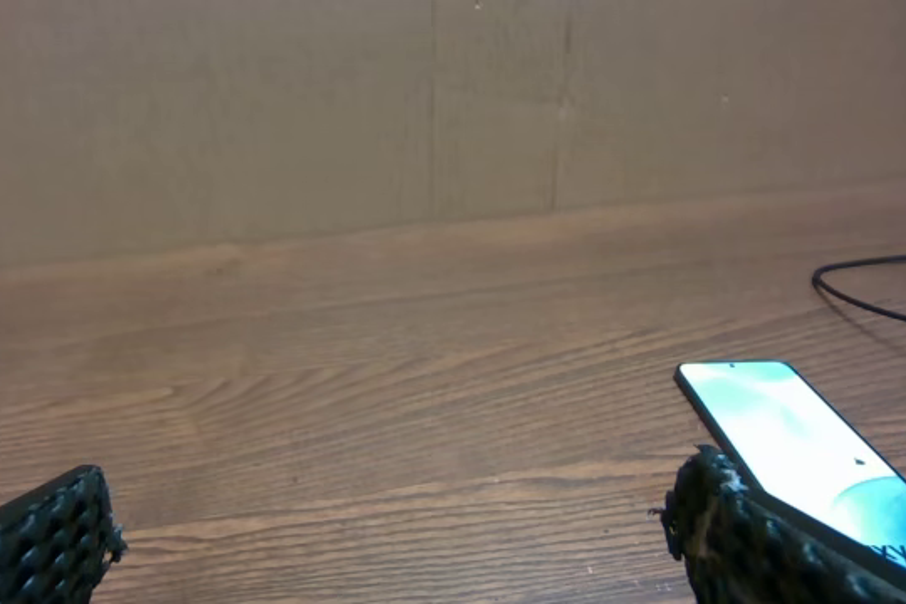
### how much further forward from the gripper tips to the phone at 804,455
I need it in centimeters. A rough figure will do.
16

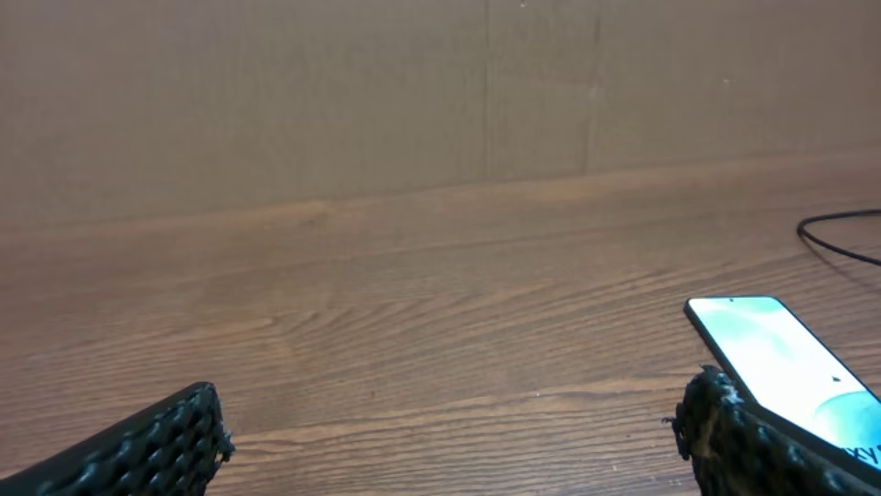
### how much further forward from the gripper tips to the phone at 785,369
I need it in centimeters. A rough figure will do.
16

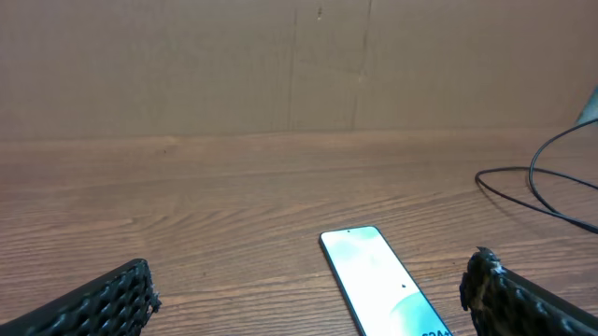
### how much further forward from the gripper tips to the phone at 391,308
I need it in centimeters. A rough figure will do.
12

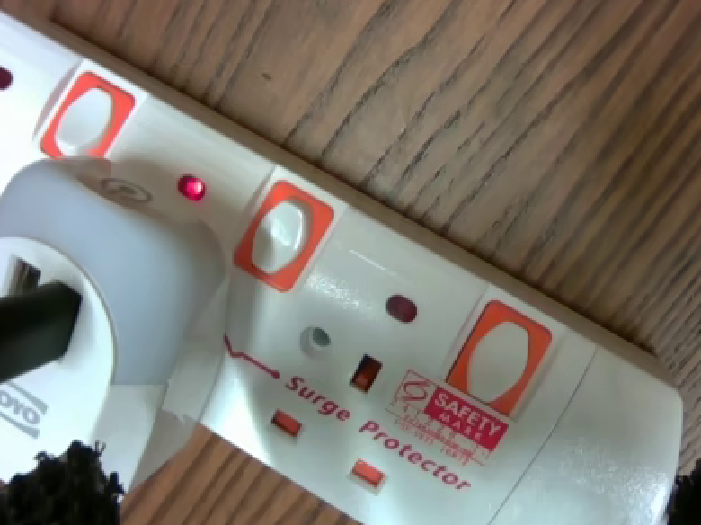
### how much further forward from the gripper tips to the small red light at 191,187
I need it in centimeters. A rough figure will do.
5

